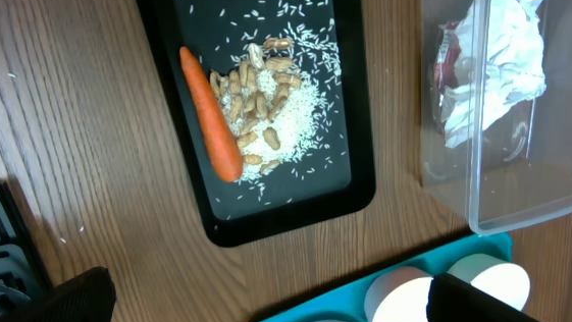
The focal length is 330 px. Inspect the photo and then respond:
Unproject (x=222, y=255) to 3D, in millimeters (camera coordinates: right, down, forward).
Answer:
(-75, 111, 383)

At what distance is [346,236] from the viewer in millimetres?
421

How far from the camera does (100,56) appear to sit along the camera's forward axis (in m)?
0.29

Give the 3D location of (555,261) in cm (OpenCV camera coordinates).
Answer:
(43.5, 16.3, 54.4)

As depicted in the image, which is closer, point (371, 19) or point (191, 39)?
point (191, 39)

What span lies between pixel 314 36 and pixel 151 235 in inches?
10.67

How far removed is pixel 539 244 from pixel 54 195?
0.66 m

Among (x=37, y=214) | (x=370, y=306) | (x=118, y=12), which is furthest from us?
(x=370, y=306)

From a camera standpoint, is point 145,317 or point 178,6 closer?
point 178,6

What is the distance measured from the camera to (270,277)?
409mm

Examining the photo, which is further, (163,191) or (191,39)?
(163,191)

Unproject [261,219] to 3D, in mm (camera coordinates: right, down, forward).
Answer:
(-28, 67, 376)

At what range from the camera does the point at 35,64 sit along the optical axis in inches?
10.99

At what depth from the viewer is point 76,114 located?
0.30m

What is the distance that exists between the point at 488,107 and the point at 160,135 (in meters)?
0.34

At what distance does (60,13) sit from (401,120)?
1.162 ft

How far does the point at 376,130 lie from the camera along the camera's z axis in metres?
0.39

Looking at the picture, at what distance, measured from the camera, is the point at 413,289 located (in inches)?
16.52

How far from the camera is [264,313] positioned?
424 millimetres

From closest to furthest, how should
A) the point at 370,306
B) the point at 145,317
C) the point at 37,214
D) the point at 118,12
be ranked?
the point at 118,12, the point at 37,214, the point at 145,317, the point at 370,306

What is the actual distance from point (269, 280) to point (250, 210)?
4.08 inches

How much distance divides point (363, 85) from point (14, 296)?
0.41 m

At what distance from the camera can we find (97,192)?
324 millimetres
